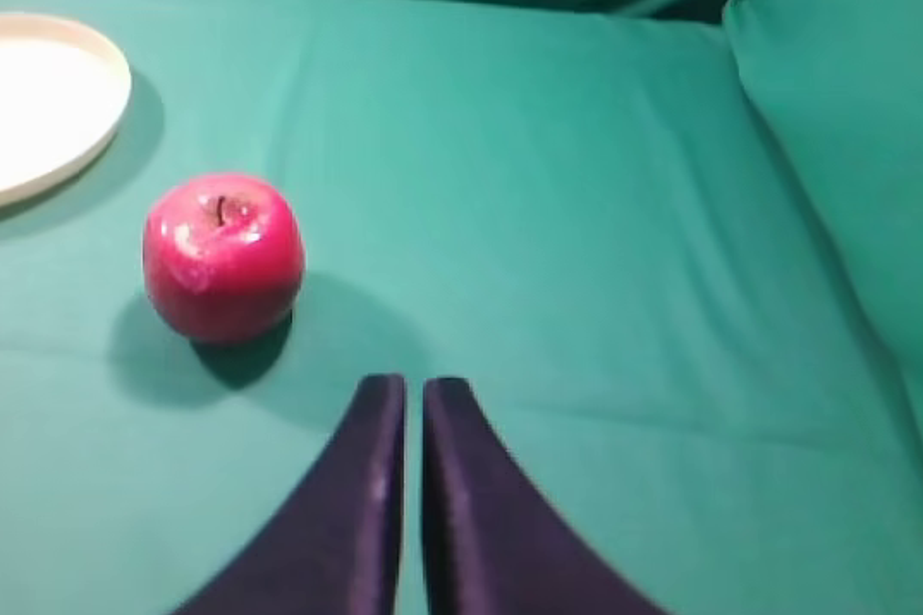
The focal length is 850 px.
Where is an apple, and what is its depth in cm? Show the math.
Pixel: (224, 256)
Endpoints: (223, 174), (223, 344)
Apparent size = 344 - 174 = 170 px
True size: about 8.1 cm
Depth = focal length * true size / apparent size = 850 * 8.1 / 170 = 40.5 cm
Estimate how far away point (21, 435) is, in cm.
38.2
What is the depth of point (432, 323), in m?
0.43
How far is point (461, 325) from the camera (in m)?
0.43
